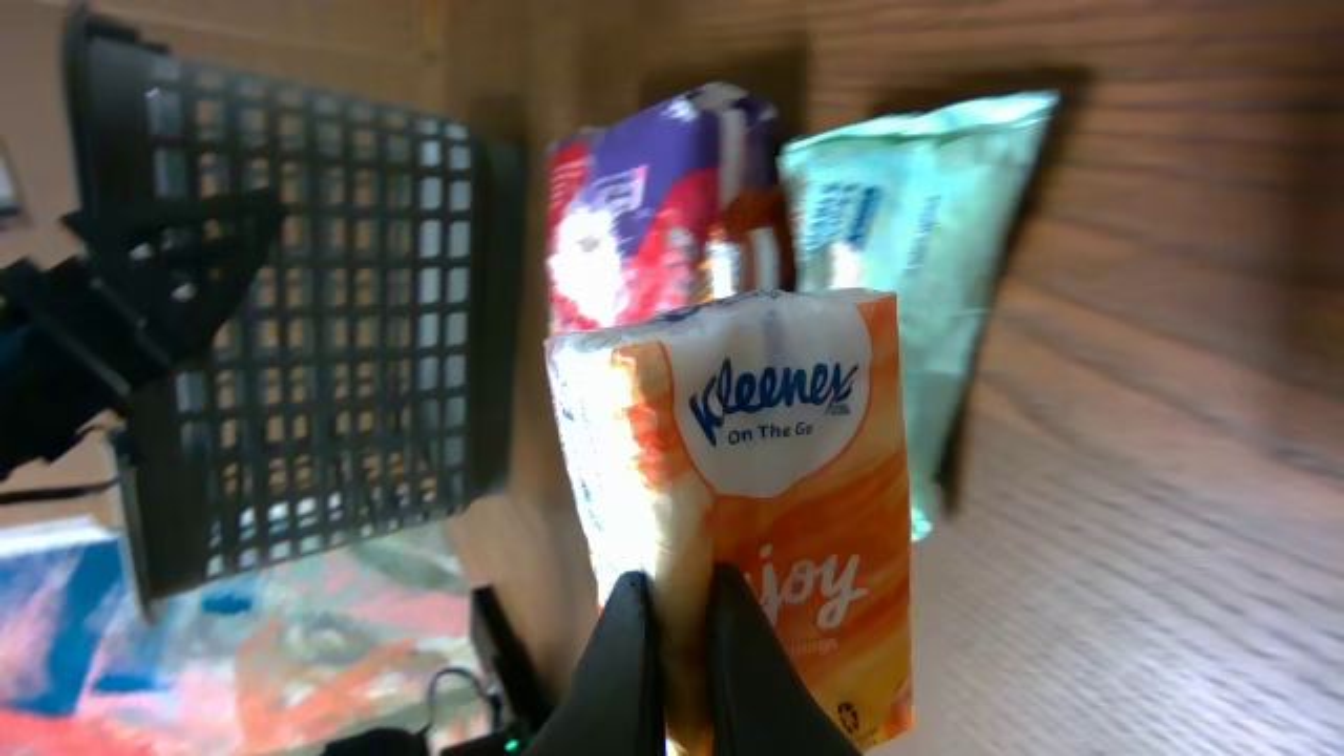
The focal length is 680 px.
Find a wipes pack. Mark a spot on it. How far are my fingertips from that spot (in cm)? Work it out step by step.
Where the fingertips would meet: at (664, 625), depth ≈ 9.5 cm
Wipes pack: at (729, 418), depth ≈ 9.1 cm
Ahead = object depth - fingertip depth = 9.1 - 9.5 = -0.4 cm
Right of the fingertips ≈ 0.9 cm
Down from the fingertips ≈ -2.9 cm
Distance = √(ahead² + right² + down²) = √((-0.4)² + 0.9² + (-2.9)²) = 3.1 cm
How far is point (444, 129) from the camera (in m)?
0.515
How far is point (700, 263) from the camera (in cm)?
24.7
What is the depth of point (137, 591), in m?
0.479
